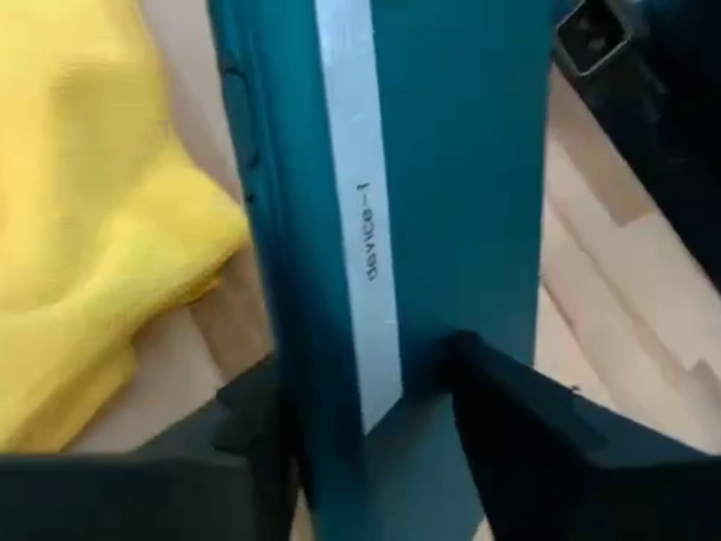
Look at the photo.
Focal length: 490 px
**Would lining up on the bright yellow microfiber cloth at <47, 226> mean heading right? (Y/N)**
N

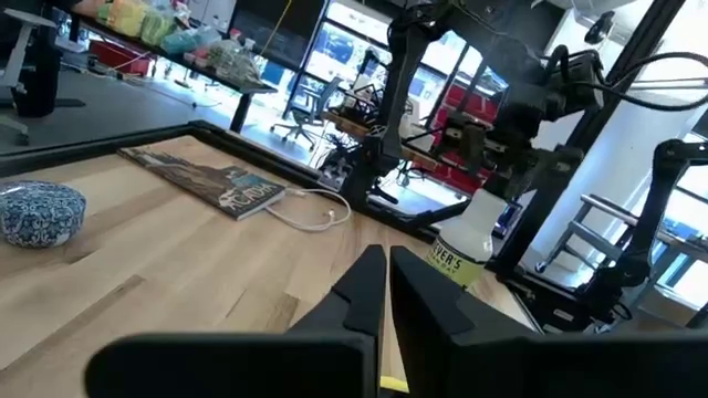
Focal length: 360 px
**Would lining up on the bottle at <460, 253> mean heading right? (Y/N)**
Y

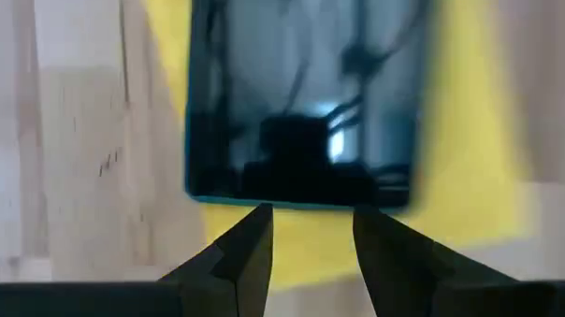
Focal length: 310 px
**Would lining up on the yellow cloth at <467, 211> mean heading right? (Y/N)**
Y

